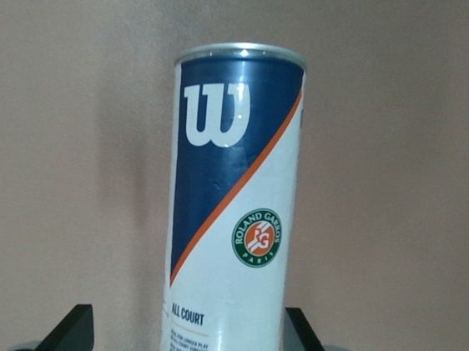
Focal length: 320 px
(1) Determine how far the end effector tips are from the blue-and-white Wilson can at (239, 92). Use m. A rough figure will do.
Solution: 0.12 metres.
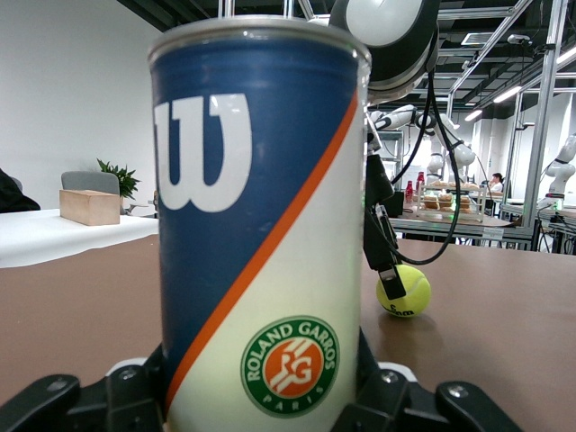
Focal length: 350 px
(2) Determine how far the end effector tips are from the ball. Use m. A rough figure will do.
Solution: 0.31 metres.
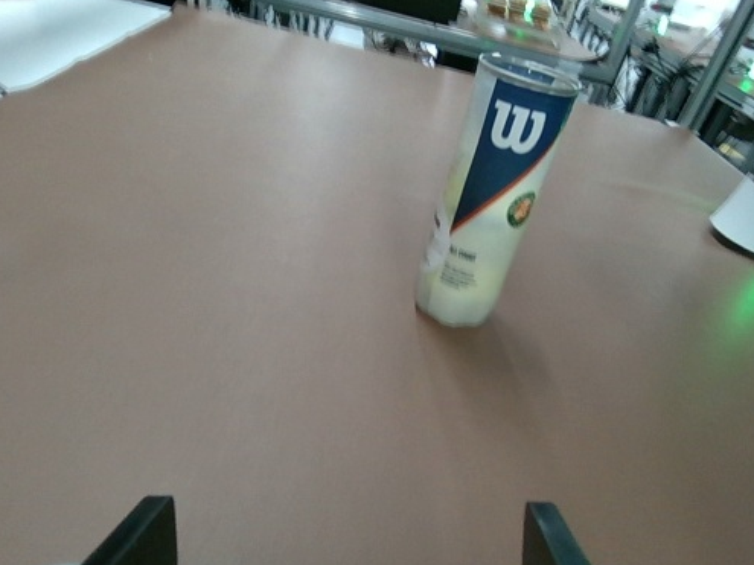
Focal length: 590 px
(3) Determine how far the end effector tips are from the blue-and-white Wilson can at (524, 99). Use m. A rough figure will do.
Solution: 0.33 metres.
